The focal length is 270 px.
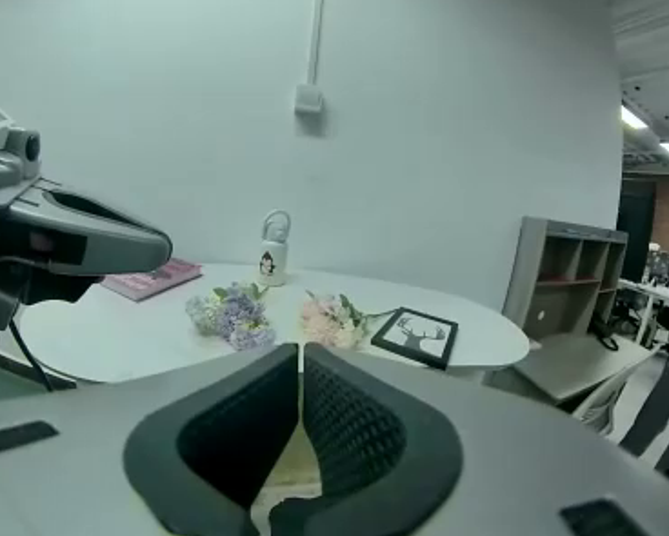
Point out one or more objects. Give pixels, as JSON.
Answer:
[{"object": "cream stool", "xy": [288, 460]}]

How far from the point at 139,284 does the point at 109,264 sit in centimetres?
53.7

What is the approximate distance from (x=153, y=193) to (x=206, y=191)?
0.184m

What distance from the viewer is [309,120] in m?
0.791

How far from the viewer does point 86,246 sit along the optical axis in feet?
0.361

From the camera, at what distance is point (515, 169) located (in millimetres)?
1003

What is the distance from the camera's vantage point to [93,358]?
0.337 metres

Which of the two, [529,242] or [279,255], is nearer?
[279,255]

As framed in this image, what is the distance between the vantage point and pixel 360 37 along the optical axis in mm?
731

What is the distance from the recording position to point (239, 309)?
1.562 ft

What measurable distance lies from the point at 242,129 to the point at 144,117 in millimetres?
341

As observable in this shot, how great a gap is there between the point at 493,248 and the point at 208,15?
1.404m

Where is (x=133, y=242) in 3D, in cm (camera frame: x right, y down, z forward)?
(-11.3, -1.0, 13.1)

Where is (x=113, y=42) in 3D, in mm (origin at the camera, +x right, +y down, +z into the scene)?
(-755, -742, 555)

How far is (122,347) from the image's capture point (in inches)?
15.10

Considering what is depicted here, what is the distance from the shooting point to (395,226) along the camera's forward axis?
96.0 centimetres

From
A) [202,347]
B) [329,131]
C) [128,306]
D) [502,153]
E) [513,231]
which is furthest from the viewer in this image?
[513,231]

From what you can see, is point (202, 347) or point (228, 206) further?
point (228, 206)
